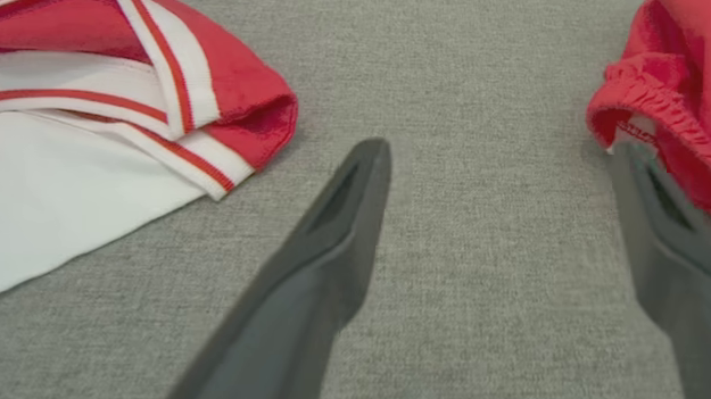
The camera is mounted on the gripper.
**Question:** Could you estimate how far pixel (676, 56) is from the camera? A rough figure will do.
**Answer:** 197 mm.

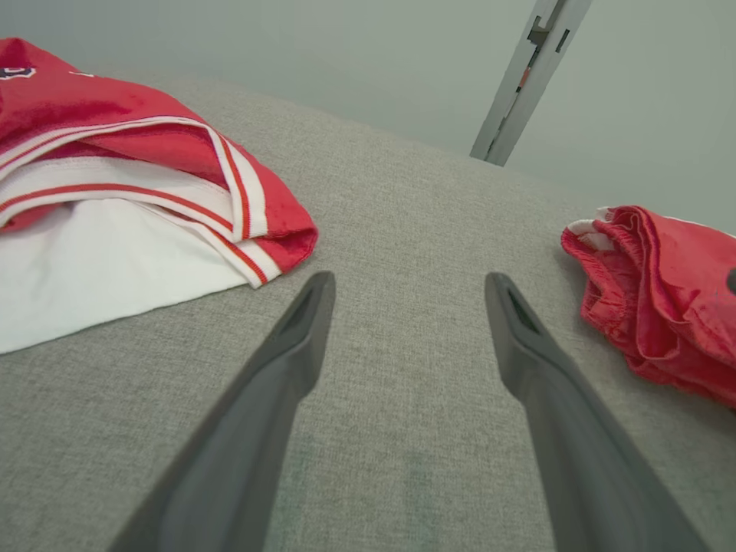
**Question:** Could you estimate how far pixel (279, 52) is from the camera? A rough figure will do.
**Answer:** 609 mm.

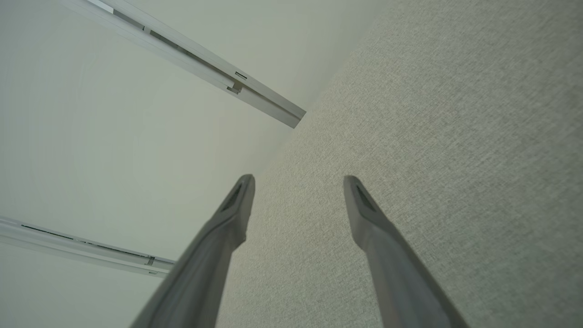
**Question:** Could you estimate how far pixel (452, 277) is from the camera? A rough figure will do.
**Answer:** 127 mm.

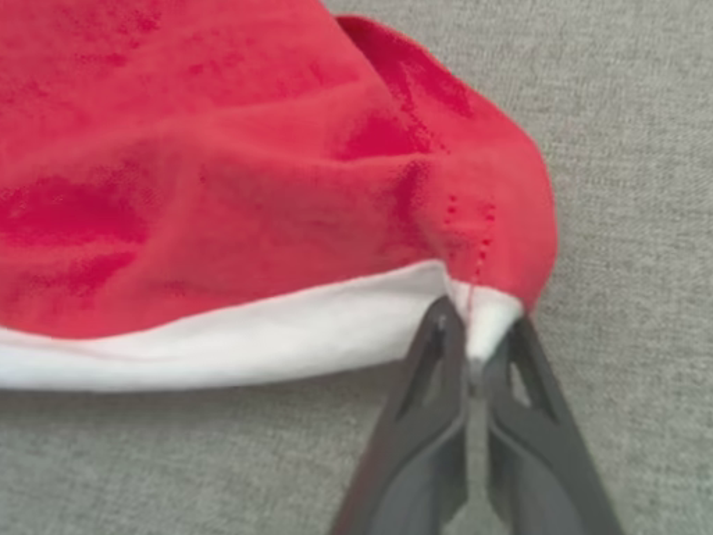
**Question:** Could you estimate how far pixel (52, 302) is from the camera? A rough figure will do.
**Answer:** 148 mm.

